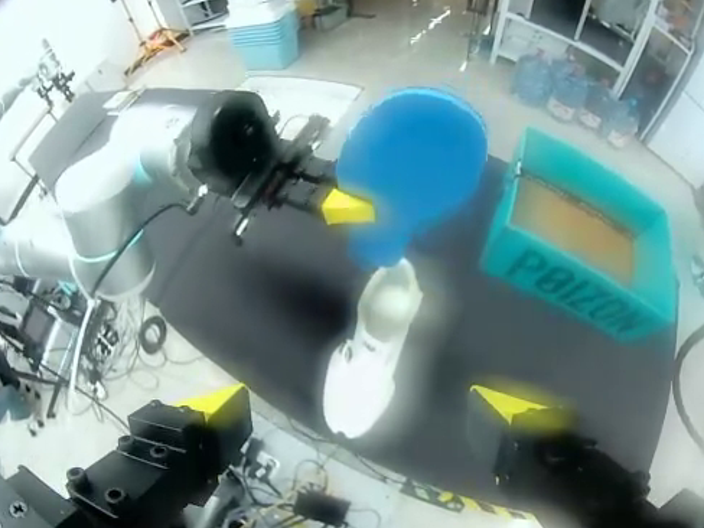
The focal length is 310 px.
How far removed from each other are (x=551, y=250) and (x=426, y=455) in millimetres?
385

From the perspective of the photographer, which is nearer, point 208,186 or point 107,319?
point 208,186

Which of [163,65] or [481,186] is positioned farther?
[163,65]

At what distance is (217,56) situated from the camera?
2.653m

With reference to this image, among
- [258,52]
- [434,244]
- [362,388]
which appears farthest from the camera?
[258,52]

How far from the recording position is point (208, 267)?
0.602 metres

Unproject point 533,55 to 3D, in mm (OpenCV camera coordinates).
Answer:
(1296, -1560, 1545)

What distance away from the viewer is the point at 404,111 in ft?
0.421

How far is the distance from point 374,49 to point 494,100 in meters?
1.212

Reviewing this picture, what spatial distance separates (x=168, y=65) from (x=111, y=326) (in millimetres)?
3557

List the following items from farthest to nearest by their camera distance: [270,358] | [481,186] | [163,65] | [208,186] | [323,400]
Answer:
[163,65], [481,186], [270,358], [323,400], [208,186]

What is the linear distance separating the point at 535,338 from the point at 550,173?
37.5 centimetres

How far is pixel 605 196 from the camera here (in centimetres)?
50.7

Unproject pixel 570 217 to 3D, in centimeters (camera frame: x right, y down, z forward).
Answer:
(50.5, -11.7, 57.0)

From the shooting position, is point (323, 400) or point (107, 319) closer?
point (323, 400)

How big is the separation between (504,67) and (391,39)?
3.668 feet

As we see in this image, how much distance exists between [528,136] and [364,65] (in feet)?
7.226

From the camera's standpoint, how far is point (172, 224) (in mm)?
666

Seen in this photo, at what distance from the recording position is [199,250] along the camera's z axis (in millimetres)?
623

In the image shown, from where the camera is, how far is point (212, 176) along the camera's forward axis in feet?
0.755

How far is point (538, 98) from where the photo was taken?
1.754 meters

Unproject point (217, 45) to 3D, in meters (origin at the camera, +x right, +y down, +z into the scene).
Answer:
(-1.725, -2.791, 2.846)

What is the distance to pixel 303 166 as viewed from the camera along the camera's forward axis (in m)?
0.256
